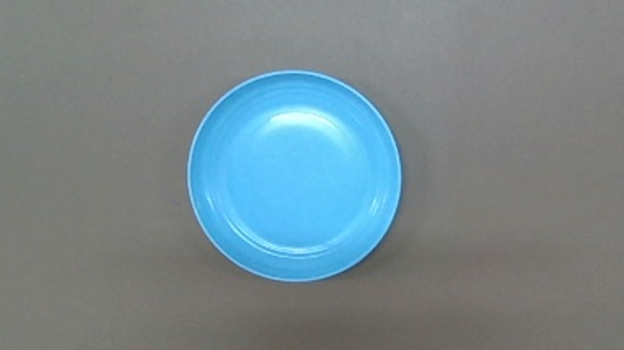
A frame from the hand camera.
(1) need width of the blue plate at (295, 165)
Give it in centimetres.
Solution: Approx. 19.6cm.
